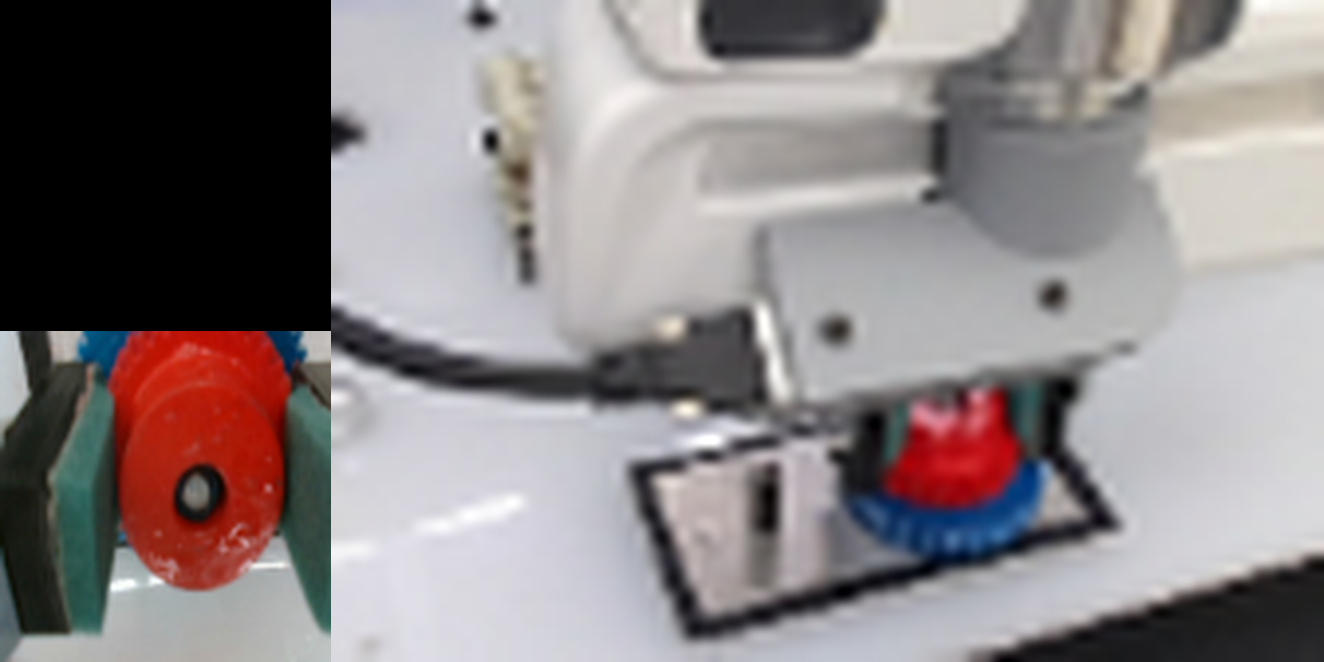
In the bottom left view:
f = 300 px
Point (246,624) closer than 7.7 in to the lens? Answer: no
distance from point (246,624) to point (202,632), in inches? Leave out the unit. Answer: 2.3
What depth does the camera see point (250,620) at, in inches? Leave out the unit. Answer: 14.3
Say whether point (143,624) is located less than 6.5 in from the camera that shot this. Answer: no
